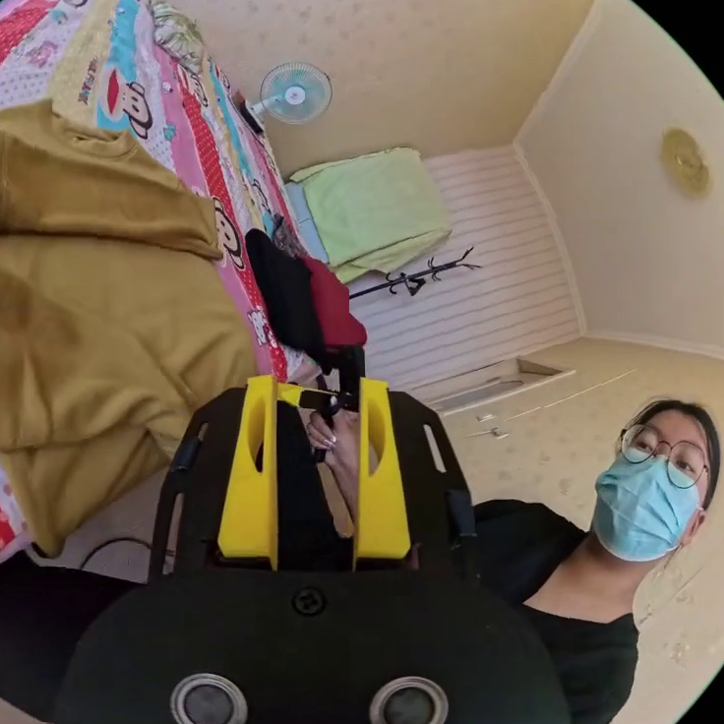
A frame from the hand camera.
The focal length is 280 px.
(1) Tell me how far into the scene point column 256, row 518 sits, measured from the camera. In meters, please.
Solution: Depth: 0.061 m.
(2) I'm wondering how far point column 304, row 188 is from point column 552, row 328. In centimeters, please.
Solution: My estimate is 287.0 cm.
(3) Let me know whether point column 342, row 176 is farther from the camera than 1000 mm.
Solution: Yes.
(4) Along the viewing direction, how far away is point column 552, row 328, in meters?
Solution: 2.723 m from the camera.
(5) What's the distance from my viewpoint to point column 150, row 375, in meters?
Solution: That's 0.247 m.
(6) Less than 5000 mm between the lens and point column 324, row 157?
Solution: Yes.
